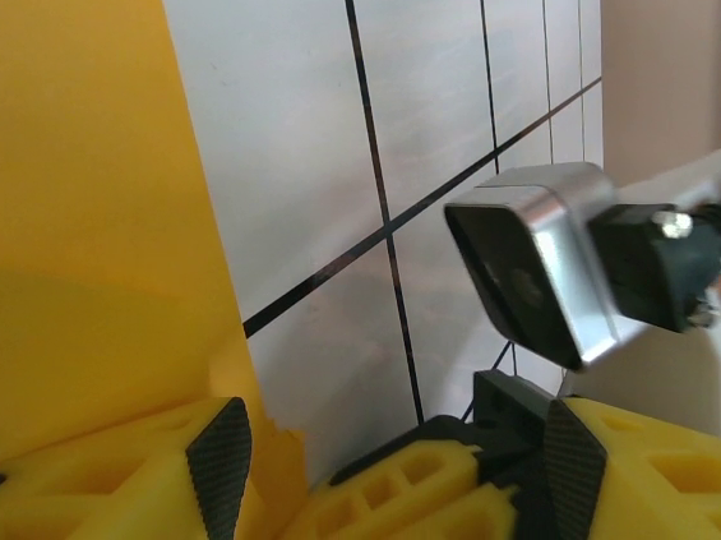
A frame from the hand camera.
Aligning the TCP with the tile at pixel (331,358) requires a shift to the left.
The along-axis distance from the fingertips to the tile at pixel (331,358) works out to 3.9 centimeters.
